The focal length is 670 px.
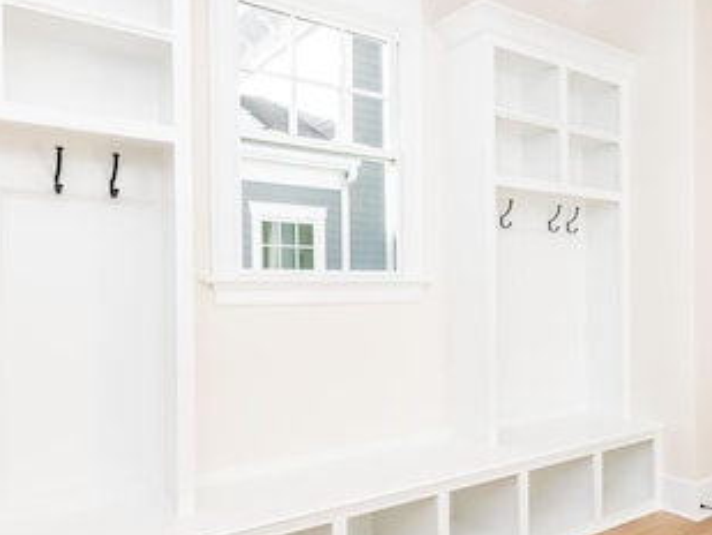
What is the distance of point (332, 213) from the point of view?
9.61ft

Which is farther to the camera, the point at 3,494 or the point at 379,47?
the point at 379,47

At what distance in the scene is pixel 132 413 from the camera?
2.49 m

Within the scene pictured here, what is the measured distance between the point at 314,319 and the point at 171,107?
3.10 feet

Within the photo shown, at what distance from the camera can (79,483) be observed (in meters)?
2.39

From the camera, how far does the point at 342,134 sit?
9.69 ft

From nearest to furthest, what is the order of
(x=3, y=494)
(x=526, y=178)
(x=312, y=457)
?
(x=3, y=494) < (x=312, y=457) < (x=526, y=178)

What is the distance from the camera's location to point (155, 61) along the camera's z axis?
2.55 metres

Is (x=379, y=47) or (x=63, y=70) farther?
(x=379, y=47)

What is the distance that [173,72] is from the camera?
90.9 inches

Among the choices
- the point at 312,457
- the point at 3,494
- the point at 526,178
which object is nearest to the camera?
the point at 3,494

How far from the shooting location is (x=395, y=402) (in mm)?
2968

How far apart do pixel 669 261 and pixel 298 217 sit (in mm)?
1836

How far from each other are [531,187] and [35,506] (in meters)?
2.25

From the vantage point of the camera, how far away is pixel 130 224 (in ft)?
8.25

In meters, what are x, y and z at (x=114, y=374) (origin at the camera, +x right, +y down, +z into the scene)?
(-0.79, 0.37, 2.47)

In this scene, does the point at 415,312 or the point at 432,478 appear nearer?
the point at 432,478

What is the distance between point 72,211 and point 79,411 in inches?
26.0

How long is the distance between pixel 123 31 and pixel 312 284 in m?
1.07

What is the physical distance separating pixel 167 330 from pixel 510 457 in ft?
4.60

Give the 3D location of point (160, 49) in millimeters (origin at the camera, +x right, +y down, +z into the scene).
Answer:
(-619, -715, 2447)

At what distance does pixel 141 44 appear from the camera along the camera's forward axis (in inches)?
95.9

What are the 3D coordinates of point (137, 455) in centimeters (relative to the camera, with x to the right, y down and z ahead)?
(-73, 66, 248)
